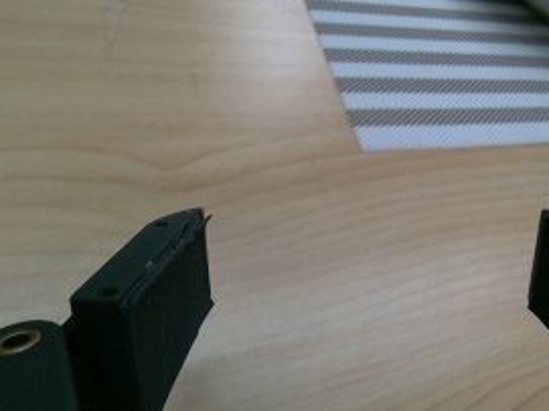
Where along the depth axis is pixel [543, 37], counting from the camera (millimeters)? Leave out the unit.
Answer: 269
Pixel [227, 405] is how far from the camera (millimeters)? Leave out the unit.
Answer: 127
Kindly provide the distance between pixel [227, 405] and pixel [315, 393]. Use millimeters. Leave out the unit.
Answer: 26
Range to pixel [315, 393] (millimeters)? Leave out the unit.
Answer: 131
What's the depth of pixel [238, 112] in this frame (millimeters)? Leave out the unit.
Answer: 193
How distant is pixel [132, 371] from pixel [428, 63] (millimeters)? Leave out the unit.
Answer: 220
